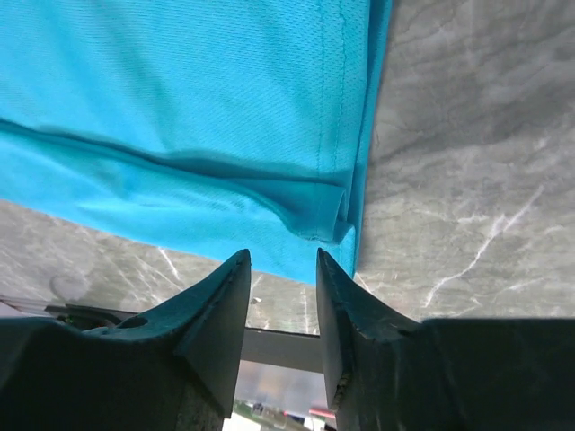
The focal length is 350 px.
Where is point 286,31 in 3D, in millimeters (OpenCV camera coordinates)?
(-3, -63, 122)

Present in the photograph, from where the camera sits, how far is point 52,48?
0.513 feet

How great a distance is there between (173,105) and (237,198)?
54 mm

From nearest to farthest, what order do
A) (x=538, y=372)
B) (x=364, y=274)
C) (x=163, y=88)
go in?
1. (x=538, y=372)
2. (x=163, y=88)
3. (x=364, y=274)

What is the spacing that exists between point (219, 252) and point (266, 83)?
0.444ft

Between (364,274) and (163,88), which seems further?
(364,274)

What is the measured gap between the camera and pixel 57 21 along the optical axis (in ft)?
0.473

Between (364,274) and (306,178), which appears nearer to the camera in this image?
(306,178)

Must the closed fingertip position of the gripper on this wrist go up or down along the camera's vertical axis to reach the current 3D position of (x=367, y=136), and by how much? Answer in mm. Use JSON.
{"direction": "up", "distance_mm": 50}

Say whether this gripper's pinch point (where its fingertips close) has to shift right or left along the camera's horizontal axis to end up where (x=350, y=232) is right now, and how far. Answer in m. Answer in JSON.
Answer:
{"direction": "right", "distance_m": 0.035}

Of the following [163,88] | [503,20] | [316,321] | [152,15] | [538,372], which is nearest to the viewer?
[538,372]

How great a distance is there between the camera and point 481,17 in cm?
10.3

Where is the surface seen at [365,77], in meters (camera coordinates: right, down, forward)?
(0.025, -0.049, 0.126)

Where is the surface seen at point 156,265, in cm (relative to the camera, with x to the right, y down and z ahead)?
(-13.0, 4.9, 33.3)

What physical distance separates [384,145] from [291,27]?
0.197 ft

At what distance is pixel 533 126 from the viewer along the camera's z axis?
125mm

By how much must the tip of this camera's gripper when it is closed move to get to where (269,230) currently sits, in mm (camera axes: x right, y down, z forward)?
(-9, -9, 58)

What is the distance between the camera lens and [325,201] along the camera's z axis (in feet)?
0.560

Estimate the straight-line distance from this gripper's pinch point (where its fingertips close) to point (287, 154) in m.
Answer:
0.050

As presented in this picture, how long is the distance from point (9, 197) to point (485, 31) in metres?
0.330

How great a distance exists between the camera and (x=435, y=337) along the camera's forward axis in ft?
0.110

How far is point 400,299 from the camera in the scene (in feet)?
0.827

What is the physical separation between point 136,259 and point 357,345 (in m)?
0.325

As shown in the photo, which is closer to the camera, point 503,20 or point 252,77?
point 503,20

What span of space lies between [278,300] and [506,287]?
0.180 metres

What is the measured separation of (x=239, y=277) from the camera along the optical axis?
0.127m

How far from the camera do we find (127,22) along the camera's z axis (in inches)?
5.36
